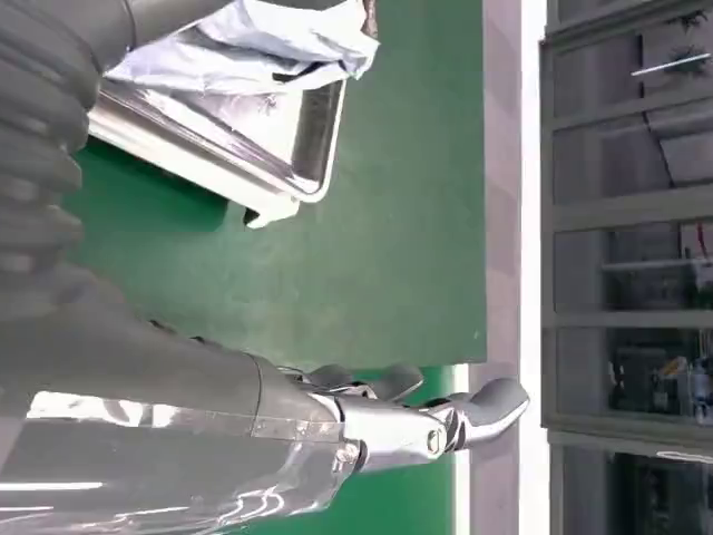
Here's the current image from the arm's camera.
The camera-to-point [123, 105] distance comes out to 24 centimeters.
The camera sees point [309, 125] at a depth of 32 centimeters.
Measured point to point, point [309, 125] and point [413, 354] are 31 centimeters apart.
